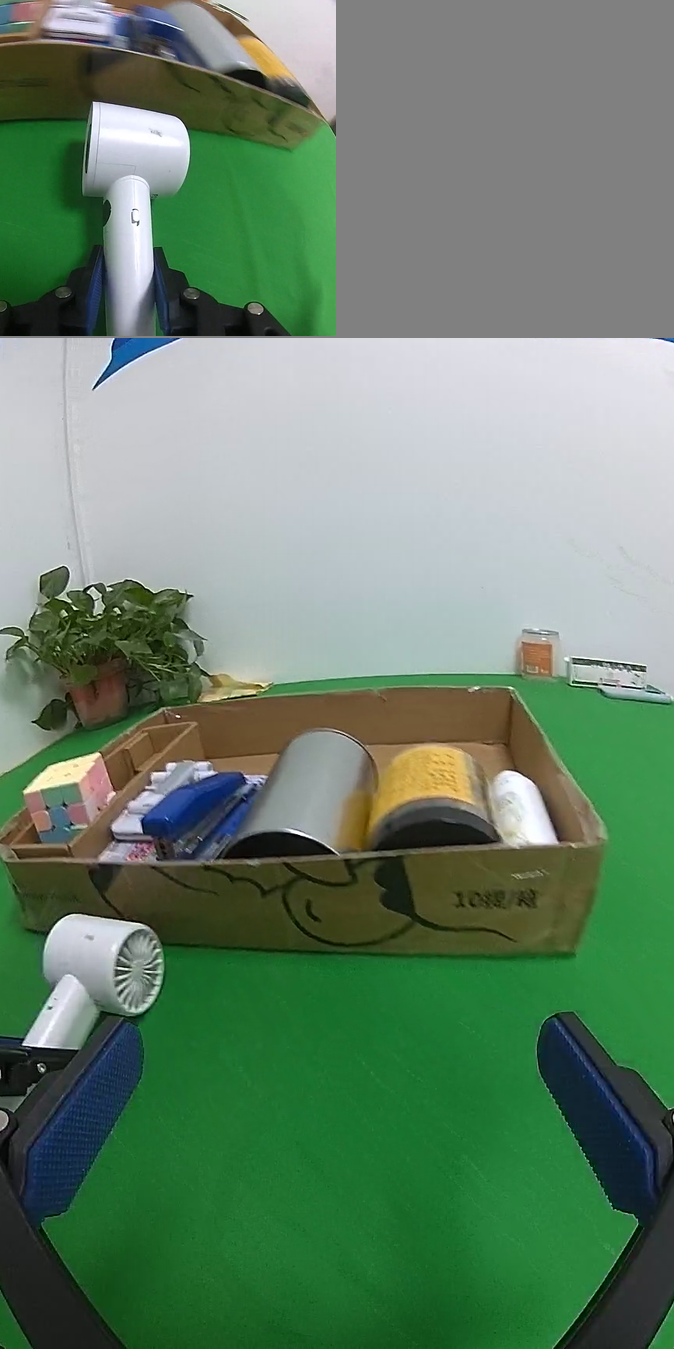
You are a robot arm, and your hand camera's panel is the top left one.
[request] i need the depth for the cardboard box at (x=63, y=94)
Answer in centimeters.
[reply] 13.4 cm
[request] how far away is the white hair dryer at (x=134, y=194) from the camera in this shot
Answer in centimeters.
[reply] 10.9 cm
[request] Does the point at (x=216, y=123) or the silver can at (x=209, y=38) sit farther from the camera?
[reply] the point at (x=216, y=123)
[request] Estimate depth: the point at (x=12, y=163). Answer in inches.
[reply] 4.8 in
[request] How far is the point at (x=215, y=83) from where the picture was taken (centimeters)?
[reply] 15.9 cm
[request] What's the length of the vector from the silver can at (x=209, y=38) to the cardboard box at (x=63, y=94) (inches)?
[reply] 5.6 in
